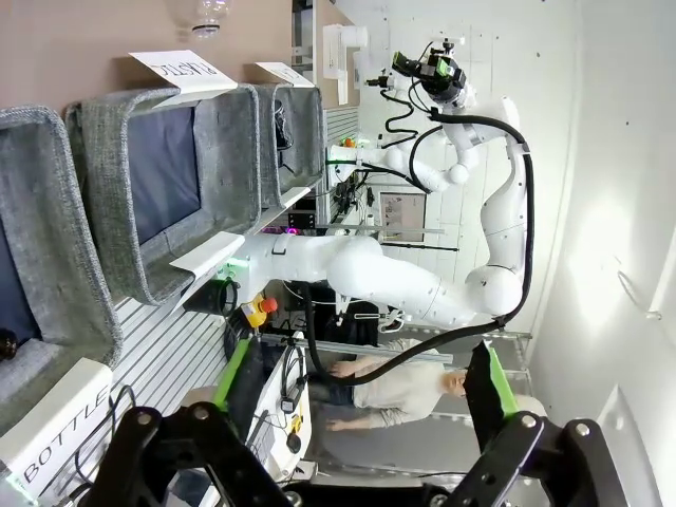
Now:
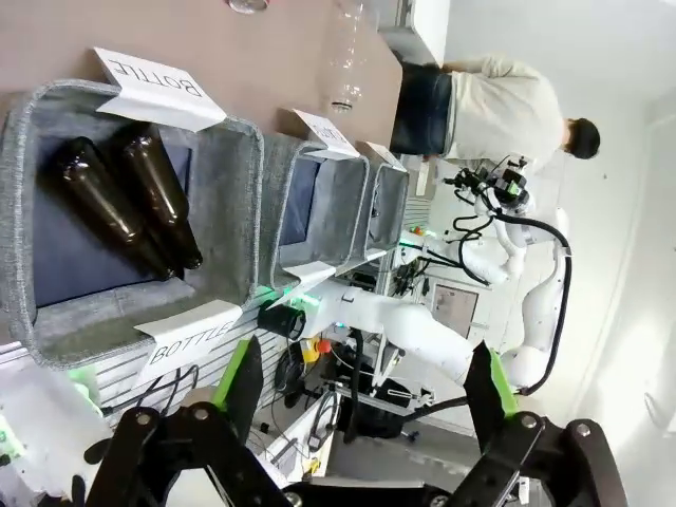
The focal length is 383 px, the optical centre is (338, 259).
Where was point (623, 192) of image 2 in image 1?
[561, 68]
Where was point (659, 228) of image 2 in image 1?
[606, 101]
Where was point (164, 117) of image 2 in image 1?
out of view
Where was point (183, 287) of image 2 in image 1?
[43, 350]
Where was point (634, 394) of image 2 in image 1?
[607, 272]
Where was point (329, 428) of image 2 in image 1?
[300, 382]
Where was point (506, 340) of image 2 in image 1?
[463, 233]
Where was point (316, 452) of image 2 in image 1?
[293, 411]
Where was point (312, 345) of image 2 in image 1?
[255, 307]
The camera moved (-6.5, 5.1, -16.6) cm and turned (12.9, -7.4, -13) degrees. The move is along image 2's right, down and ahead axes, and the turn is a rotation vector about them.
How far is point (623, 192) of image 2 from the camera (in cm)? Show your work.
Match in image 1: (561, 68)
Lens distortion: too large to triangulate
Depth: about 271.2 cm
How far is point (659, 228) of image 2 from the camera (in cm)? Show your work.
Match in image 1: (606, 101)
Lens distortion: too large to triangulate
Depth: about 222.1 cm
